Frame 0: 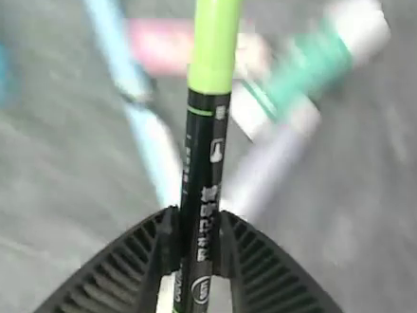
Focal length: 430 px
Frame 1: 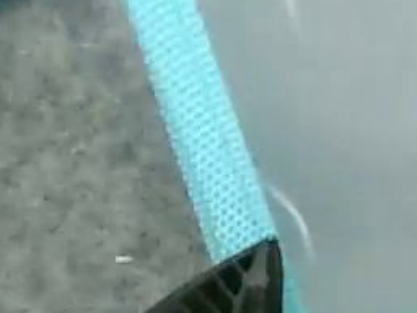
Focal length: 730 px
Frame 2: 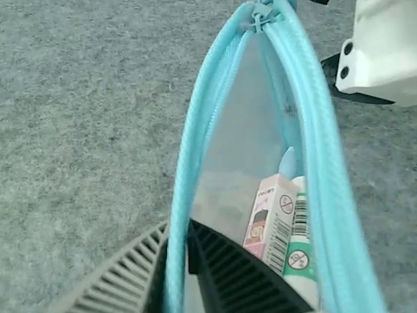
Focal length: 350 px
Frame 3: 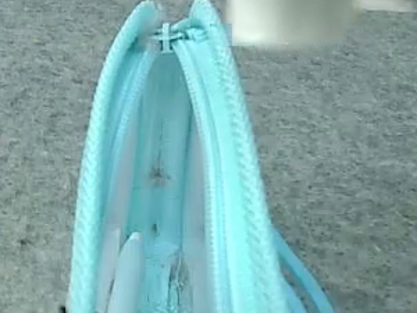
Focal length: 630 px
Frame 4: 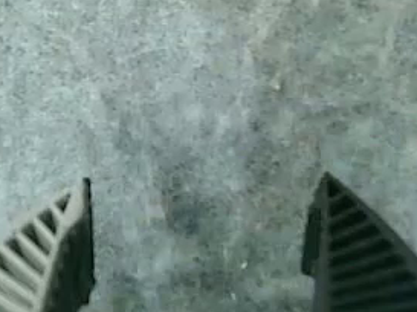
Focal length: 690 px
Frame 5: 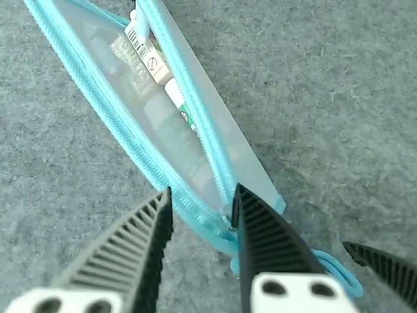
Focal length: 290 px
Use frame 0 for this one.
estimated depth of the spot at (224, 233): 4.9 inches
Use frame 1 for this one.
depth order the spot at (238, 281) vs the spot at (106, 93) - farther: the spot at (106, 93)
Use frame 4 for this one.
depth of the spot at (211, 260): 5.6 inches
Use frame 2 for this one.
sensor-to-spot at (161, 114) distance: 12.6 inches
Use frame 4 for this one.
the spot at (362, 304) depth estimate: 4.0 inches
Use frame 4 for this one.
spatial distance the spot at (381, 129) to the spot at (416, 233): 0.9 inches
